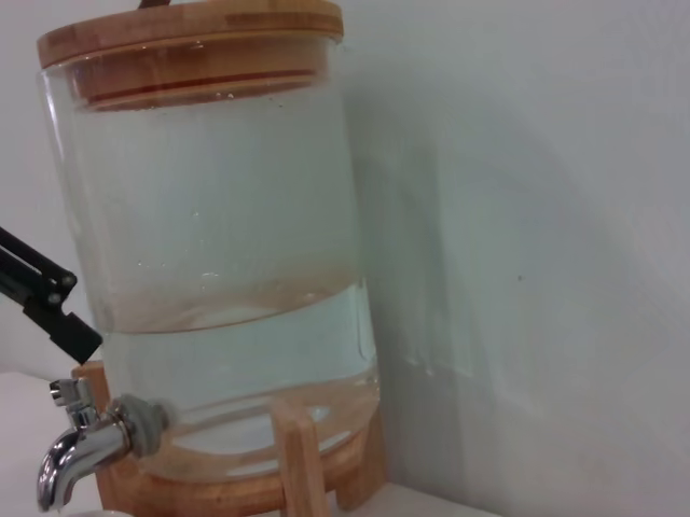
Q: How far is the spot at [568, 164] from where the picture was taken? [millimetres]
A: 359 mm
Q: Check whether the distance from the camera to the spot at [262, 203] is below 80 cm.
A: yes
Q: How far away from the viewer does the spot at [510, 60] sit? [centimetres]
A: 36.4 cm
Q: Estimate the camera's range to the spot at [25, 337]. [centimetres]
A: 85.3 cm
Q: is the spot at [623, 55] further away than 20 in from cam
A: no
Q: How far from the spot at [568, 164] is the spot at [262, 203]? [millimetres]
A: 170 mm
